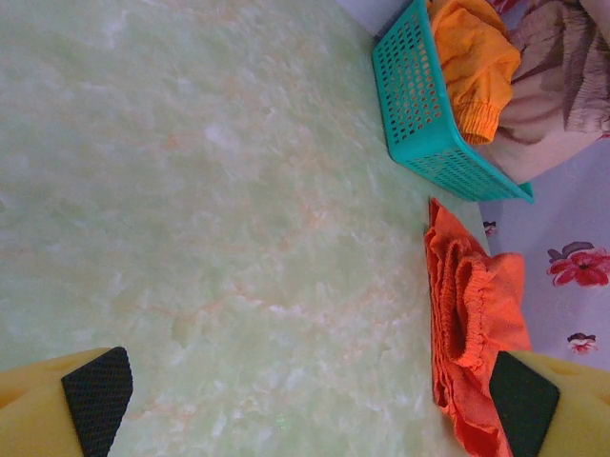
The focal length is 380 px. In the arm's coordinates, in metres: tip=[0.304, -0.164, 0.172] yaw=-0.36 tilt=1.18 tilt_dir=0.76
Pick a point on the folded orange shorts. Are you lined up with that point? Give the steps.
Folded orange shorts: pixel (472, 305)
Where the gripper would land if lowered vertically: (92, 378)
Gap right in the picture ≈ 0.397 m
Gap up in the picture ≈ 0.112 m
Picture right, in the arm's axes = (cos(yaw), sin(yaw)) = (cos(-0.36), sin(-0.36)) = (0.936, -0.352)
Picture up, in the arm's axes = (-sin(yaw), cos(yaw)) = (0.352, 0.936)
Move = gap right × picture right + gap up × picture up = 0.397 × (0.936, -0.352) + 0.112 × (0.352, 0.936) = (0.411, -0.035) m
Goal = tip + move = (0.304, -0.164) + (0.411, -0.035) = (0.715, -0.199) m
Length of the move = √(0.411² + (-0.035)²) = 0.412 m
Lined up (within 0.02 m)? 0.412 ≥ 0.02, so no
